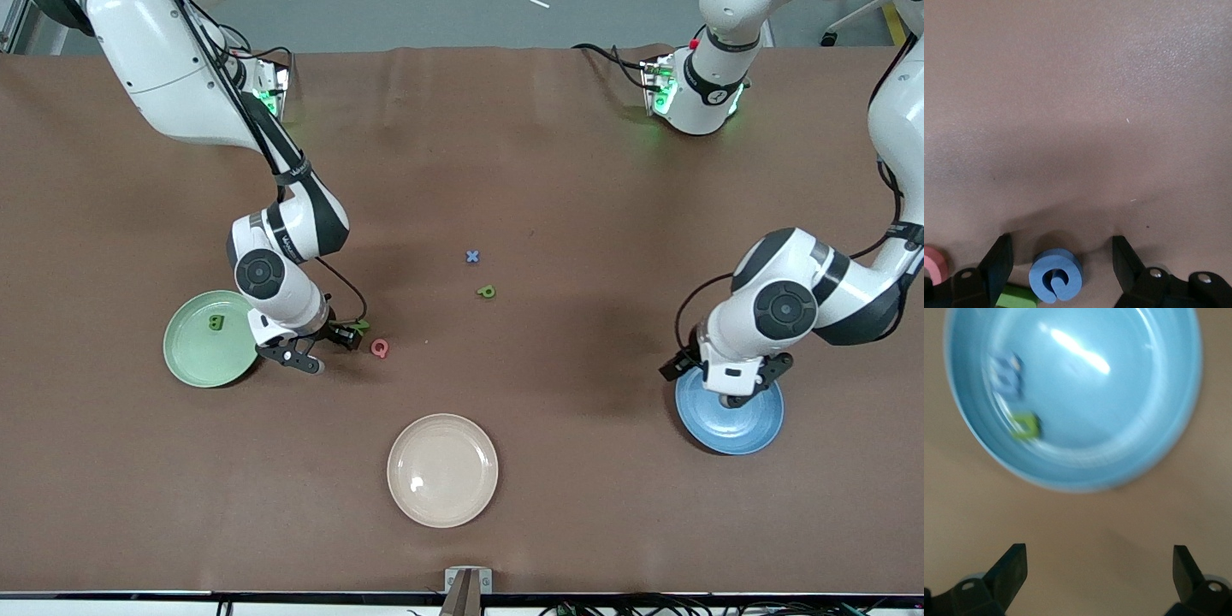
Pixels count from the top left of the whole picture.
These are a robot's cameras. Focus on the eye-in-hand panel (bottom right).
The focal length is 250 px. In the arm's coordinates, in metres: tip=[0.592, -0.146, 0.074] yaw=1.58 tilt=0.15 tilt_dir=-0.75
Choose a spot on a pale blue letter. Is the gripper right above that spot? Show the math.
Pale blue letter: at (1008, 372)
Where the gripper would land: (1113, 513)
Error right in the image ~ -0.086 m
Error up in the image ~ 0.131 m
Image right, in the arm's axes = (cos(yaw), sin(yaw)) = (cos(1.58), sin(1.58)) = (-0.009, 1.000)
Image up, in the arm's axes = (-sin(yaw), cos(yaw)) = (-1.000, -0.009)
Move = error right * image right + error up * image up = -0.086 * (-0.009, 1.000) + 0.131 * (-1.000, -0.009) = (-0.130, -0.087) m
New position = tip + move = (0.592, -0.146) + (-0.130, -0.087) = (0.462, -0.233) m
Length of the move = sqrt((-0.130)**2 + (-0.087)**2) = 0.156 m
Lined up (within 0.02 m)? 0.156 >= 0.02, so no
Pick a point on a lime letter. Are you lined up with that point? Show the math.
Lime letter: at (1025, 426)
Where the gripper would land: (1113, 513)
Error right in the image ~ -0.075 m
Error up in the image ~ 0.084 m
Image right, in the arm's axes = (cos(yaw), sin(yaw)) = (cos(1.58), sin(1.58)) = (-0.009, 1.000)
Image up, in the arm's axes = (-sin(yaw), cos(yaw)) = (-1.000, -0.009)
Move = error right * image right + error up * image up = -0.075 * (-0.009, 1.000) + 0.084 * (-1.000, -0.009) = (-0.083, -0.076) m
New position = tip + move = (0.592, -0.146) + (-0.083, -0.076) = (0.509, -0.222) m
Length of the move = sqrt((-0.083)**2 + (-0.076)**2) = 0.113 m
Lined up (within 0.02 m)? 0.113 >= 0.02, so no
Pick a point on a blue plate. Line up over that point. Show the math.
Blue plate: at (1100, 403)
Where the gripper would land: (1113, 513)
Error right in the image ~ -0.008 m
Error up in the image ~ 0.102 m
Image right, in the arm's axes = (cos(yaw), sin(yaw)) = (cos(1.58), sin(1.58)) = (-0.009, 1.000)
Image up, in the arm's axes = (-sin(yaw), cos(yaw)) = (-1.000, -0.009)
Move = error right * image right + error up * image up = -0.008 * (-0.009, 1.000) + 0.102 * (-1.000, -0.009) = (-0.102, -0.009) m
New position = tip + move = (0.592, -0.146) + (-0.102, -0.009) = (0.490, -0.155) m
Length of the move = sqrt((-0.102)**2 + (-0.009)**2) = 0.102 m
Lined up before moving (within 0.02 m)? 0.102 >= 0.02, so no
